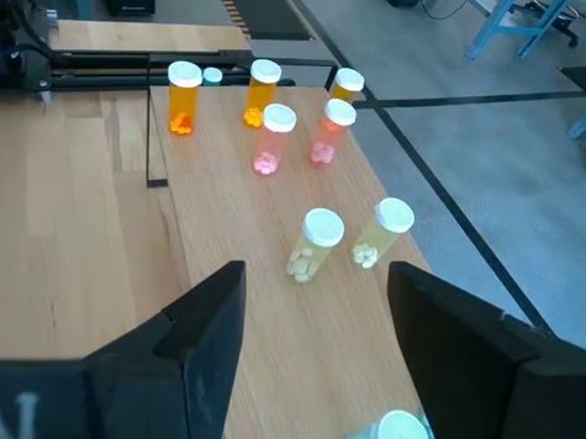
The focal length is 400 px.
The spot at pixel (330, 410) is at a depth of 24.8 centimeters.
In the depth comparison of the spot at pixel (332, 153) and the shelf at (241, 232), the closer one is the shelf at (241, 232).
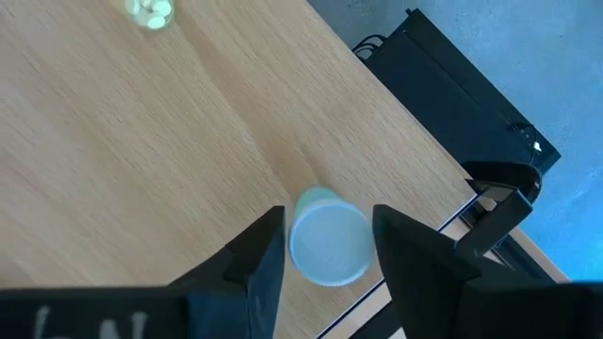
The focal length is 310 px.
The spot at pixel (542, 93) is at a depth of 113.7 centimeters.
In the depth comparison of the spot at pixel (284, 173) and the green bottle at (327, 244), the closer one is the green bottle at (327, 244).
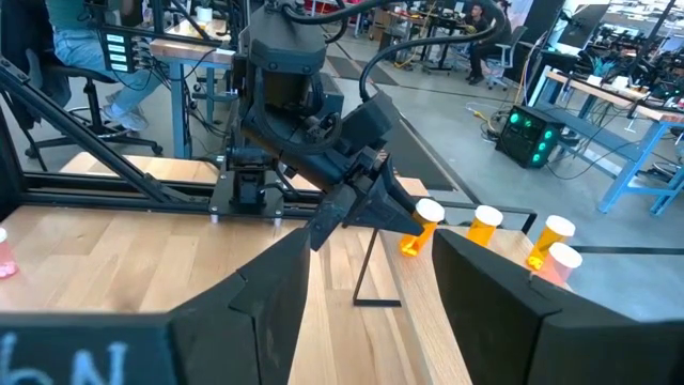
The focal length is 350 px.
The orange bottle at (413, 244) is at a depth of 35.8 centimeters.
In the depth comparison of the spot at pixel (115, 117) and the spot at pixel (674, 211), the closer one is the spot at pixel (115, 117).
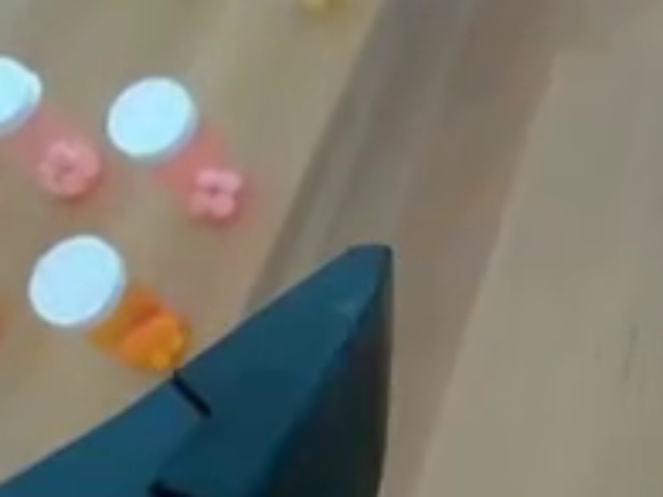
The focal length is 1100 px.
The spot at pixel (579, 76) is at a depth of 54.5 centimeters.
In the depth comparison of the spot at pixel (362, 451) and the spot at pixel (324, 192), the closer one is the spot at pixel (362, 451).
